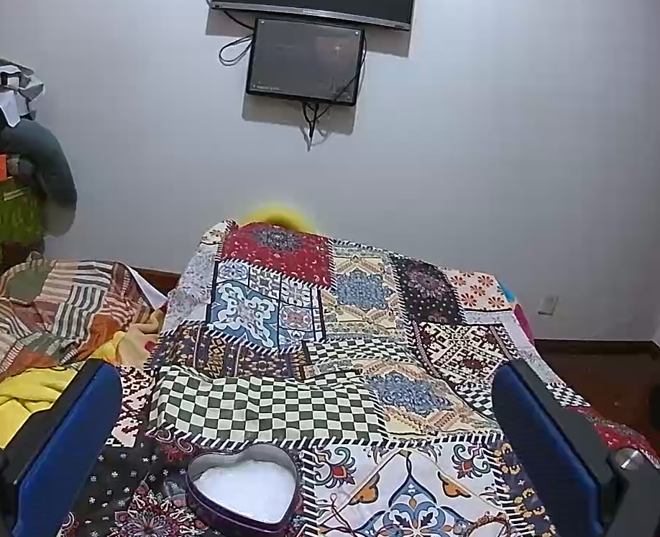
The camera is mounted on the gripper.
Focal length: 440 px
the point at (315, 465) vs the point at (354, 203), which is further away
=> The point at (354, 203).
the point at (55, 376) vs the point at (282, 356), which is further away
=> The point at (282, 356).
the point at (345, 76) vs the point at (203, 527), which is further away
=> The point at (345, 76).
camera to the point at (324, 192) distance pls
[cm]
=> ~166.5cm.
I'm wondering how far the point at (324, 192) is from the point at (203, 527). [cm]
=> ~144.2cm.
